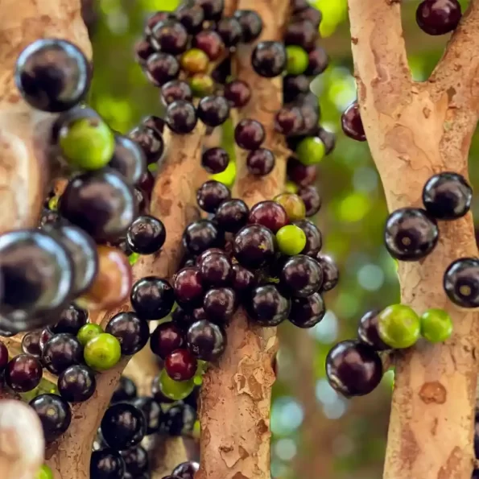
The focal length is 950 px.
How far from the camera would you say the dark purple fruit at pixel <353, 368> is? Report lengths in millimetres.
398
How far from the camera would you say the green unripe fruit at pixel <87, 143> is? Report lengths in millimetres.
277
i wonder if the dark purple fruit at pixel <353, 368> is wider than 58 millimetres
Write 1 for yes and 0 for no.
0
